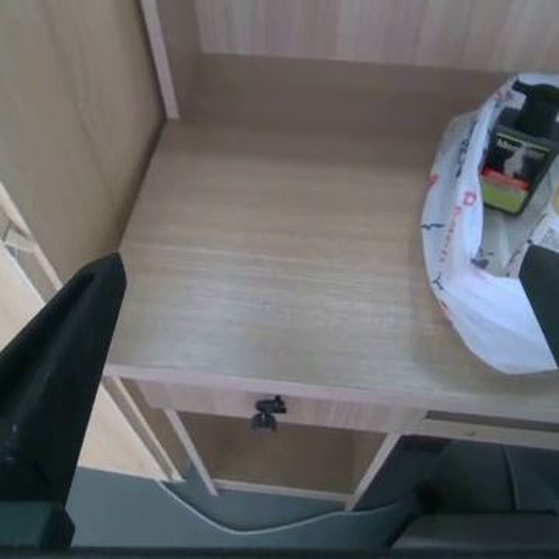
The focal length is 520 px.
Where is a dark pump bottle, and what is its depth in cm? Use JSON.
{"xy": [527, 132], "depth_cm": 47.7}
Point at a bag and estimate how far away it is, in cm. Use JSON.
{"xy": [471, 235], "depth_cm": 41.0}
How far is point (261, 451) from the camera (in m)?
1.005
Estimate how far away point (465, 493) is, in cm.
108.0
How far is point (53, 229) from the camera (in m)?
0.442
